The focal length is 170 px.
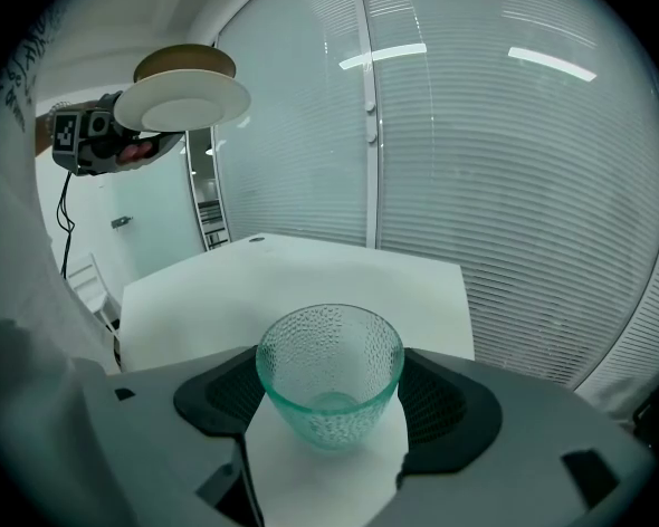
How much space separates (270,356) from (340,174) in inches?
23.31

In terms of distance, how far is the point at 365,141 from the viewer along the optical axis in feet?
1.49

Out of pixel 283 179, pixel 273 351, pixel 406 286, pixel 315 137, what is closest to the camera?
pixel 273 351

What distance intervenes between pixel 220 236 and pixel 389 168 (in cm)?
237.5

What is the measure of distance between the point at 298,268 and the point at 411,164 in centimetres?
42.4

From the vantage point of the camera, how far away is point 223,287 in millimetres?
342

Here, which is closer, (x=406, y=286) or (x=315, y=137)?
(x=406, y=286)

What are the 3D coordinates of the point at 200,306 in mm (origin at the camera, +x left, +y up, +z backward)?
(257, -86, -283)

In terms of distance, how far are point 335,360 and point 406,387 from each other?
1.91 inches

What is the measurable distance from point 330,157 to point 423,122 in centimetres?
32.5

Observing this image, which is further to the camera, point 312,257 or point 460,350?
point 312,257

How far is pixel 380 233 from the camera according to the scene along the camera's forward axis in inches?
20.99

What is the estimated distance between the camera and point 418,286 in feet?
0.99

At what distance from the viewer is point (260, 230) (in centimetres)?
89.6

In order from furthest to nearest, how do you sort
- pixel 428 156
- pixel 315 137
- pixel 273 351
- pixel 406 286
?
pixel 315 137 > pixel 428 156 > pixel 406 286 > pixel 273 351

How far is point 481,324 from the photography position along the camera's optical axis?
0.43 metres

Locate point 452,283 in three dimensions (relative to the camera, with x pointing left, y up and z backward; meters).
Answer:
(-0.252, -0.040, -0.298)

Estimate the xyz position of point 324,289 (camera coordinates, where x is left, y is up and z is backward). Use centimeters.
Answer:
(1.0, -5.0, -31.7)

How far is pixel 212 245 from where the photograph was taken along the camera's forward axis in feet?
6.66

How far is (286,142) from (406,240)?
61.5 centimetres

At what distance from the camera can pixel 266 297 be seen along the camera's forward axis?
11.98 inches

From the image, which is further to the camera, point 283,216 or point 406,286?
point 283,216

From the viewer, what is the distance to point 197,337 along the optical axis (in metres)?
0.21
